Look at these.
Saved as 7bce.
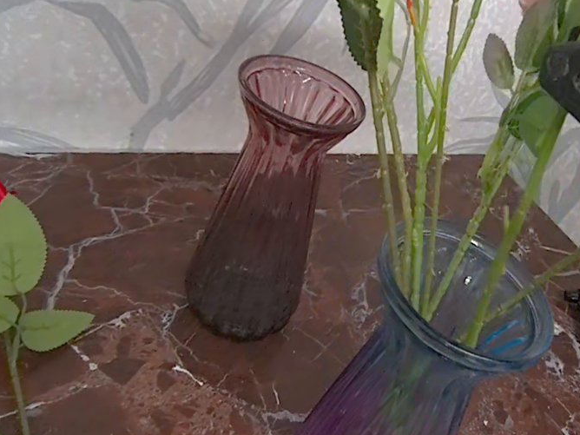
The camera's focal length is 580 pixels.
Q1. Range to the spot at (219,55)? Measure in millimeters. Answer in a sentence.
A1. The spot at (219,55) is at a depth of 692 mm.

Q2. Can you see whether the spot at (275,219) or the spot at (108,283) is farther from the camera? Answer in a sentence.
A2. Of the spot at (275,219) and the spot at (108,283), the one farther from the camera is the spot at (108,283).

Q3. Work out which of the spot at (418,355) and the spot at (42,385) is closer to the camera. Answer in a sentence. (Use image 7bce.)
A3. Between the spot at (418,355) and the spot at (42,385), the one that comes first in depth is the spot at (418,355).

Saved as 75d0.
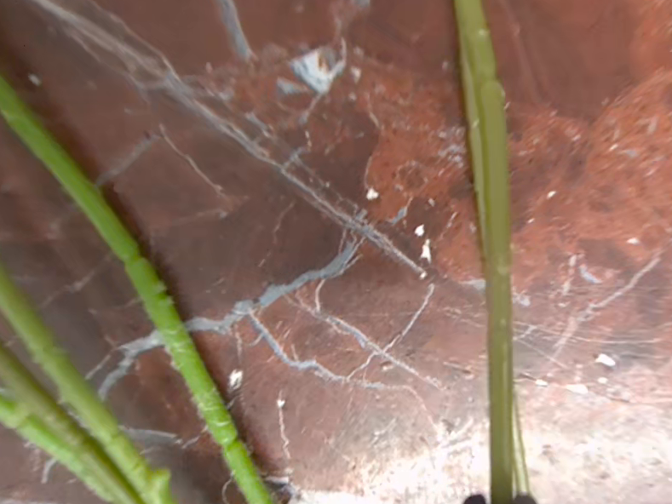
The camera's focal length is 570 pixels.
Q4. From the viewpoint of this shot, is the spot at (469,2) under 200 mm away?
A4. Yes

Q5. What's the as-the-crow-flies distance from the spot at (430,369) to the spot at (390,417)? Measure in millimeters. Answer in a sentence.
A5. The estimated distance from the spot at (390,417) to the spot at (430,369) is 17 mm.

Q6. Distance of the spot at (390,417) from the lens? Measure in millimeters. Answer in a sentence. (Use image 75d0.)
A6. From the lens, the spot at (390,417) is about 165 mm away.

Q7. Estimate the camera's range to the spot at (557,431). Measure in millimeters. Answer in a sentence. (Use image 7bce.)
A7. The estimated depth of the spot at (557,431) from the camera is 546 mm.

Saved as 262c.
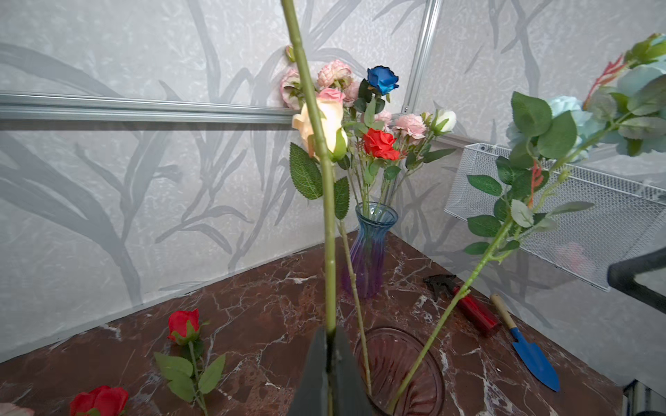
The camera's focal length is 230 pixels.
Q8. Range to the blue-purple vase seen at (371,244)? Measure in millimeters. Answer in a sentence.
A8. The range from the camera to the blue-purple vase seen at (371,244) is 556 mm.

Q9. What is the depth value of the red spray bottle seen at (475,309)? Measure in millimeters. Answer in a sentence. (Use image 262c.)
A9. The z-distance from the camera to the red spray bottle seen at (475,309) is 577 mm.

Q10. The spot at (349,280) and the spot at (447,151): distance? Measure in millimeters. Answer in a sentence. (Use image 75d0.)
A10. A string stretched from the spot at (349,280) to the spot at (447,151) would measure 42 mm.

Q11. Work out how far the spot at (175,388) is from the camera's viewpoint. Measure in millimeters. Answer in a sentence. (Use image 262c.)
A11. In camera coordinates, the spot at (175,388) has a depth of 367 mm.

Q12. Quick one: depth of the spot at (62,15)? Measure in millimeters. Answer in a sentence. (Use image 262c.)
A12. From where the picture was taken, the spot at (62,15) is about 319 mm away.

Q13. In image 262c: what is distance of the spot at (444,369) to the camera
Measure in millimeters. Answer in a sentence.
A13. Relative to the camera, the spot at (444,369) sits at a depth of 479 mm.

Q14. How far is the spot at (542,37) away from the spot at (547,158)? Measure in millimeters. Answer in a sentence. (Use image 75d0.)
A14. Taking depth into account, the spot at (542,37) and the spot at (547,158) are 31 mm apart.

